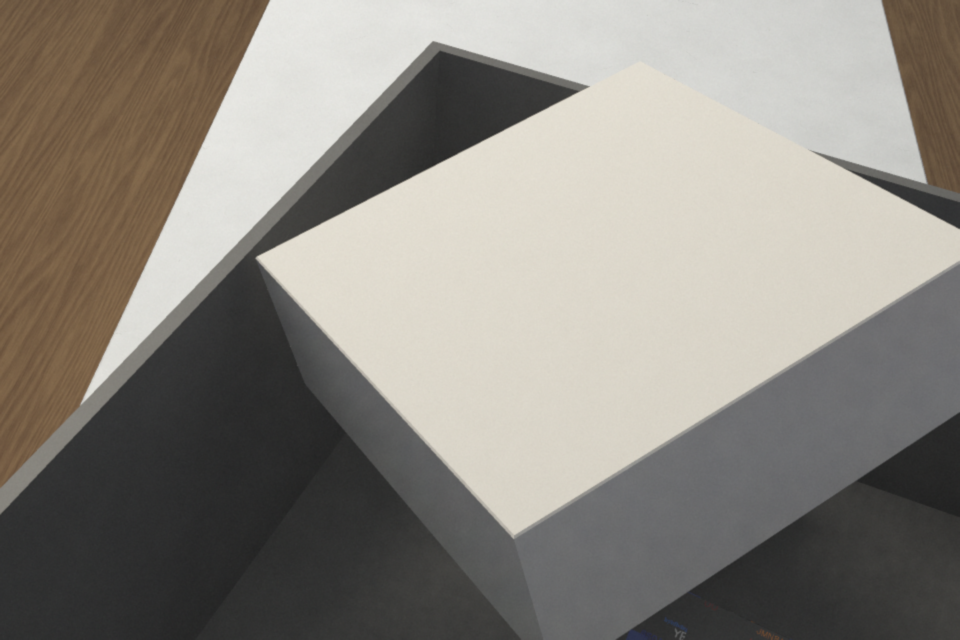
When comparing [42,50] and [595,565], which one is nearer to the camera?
[595,565]

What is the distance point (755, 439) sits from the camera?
1.677 feet

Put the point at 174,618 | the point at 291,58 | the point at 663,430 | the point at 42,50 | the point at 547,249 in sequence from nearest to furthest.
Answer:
the point at 663,430 → the point at 547,249 → the point at 174,618 → the point at 291,58 → the point at 42,50

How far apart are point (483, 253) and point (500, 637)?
25.1 cm

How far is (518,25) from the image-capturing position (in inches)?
49.80

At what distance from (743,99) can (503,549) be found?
0.794 metres

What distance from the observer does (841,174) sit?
1.925 ft

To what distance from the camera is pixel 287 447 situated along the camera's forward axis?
30.10 inches

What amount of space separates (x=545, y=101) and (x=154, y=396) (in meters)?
0.304

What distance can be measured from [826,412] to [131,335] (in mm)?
531

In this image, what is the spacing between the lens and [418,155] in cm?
81.2

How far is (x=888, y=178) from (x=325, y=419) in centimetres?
34.8

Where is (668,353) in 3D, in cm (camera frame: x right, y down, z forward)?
(7.2, 1.3, 52.2)

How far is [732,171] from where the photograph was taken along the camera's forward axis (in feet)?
1.988

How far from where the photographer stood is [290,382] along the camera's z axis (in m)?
0.737

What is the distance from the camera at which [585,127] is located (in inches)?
26.02

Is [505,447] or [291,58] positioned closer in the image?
[505,447]

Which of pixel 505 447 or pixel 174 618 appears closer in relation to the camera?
pixel 505 447

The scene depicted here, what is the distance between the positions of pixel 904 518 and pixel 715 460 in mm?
378

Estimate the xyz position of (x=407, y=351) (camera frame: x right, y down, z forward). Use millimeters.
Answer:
(-30, 13, 556)

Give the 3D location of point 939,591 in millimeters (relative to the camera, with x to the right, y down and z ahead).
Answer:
(268, 159, 793)

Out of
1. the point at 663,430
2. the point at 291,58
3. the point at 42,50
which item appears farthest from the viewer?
the point at 42,50

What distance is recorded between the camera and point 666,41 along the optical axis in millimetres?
1264
